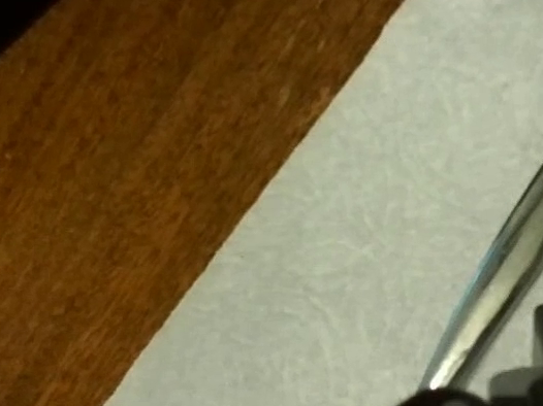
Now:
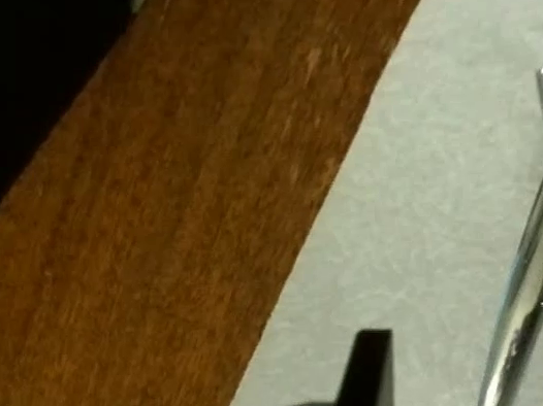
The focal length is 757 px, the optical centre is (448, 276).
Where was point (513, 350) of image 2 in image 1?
[471, 335]
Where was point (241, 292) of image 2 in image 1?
[196, 214]
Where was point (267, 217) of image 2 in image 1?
[244, 139]
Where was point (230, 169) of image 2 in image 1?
[219, 80]
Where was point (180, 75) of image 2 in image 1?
out of view
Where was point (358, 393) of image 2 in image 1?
on the gripper
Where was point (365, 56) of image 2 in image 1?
out of view
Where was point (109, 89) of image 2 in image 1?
out of view
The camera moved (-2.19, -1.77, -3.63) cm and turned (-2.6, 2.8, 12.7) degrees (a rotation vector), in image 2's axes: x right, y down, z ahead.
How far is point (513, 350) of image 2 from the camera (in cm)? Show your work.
Same point in image 1: (471, 335)
Lens distortion: small
Without the rotation = (471, 335) rotated by (2.6, -2.8, -12.7) degrees = (443, 298)
Disparity in x = 443 - 513 = -70 px
Pixels from centre = 443 - 448 = -5 px
Depth = (focal length · move right - pixels from centre · move ahead) / disparity = (757 · (-2.19) - (-5) · (-3.63)) / (-70) = (-1657.83 - 18.15) / (-70) = -1675.98 / (-70) = 23.9 cm
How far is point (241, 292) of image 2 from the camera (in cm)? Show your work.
Same point in image 1: (196, 214)
Lens distortion: small
Without the rotation = (196, 214) rotated by (2.6, -2.8, -12.7) degrees = (142, 241)
Disparity in x = 142 - 241 = -99 px
Pixels from centre = 142 - 448 = -306 px
Depth = (focal length · move right - pixels from centre · move ahead) / disparity = (757 · (-2.19) - (-306) · (-3.63)) / (-99) = (-1657.83 - 1110.78) / (-99) = -2768.61 / (-99) = 28.0 cm
